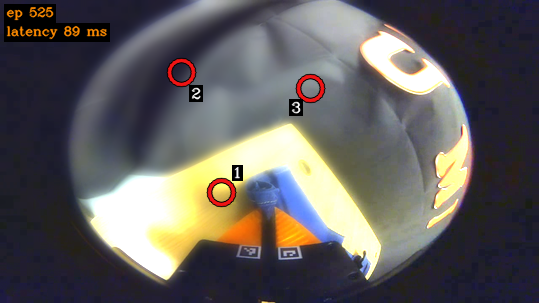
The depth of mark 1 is 172 millimeters.
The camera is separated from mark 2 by 286 millimeters.
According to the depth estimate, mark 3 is 377 millimeters from the camera.
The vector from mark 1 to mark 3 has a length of 416 millimeters.
